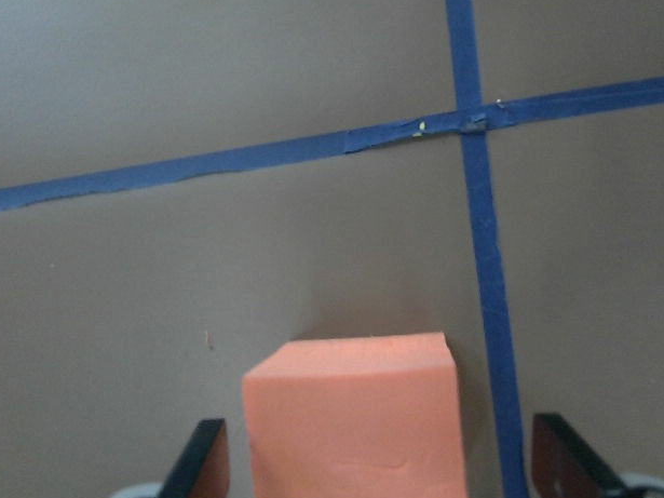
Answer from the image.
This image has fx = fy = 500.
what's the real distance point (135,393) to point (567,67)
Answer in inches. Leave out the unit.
8.5

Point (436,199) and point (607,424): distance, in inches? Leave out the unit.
4.1

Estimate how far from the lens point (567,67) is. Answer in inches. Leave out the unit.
7.4

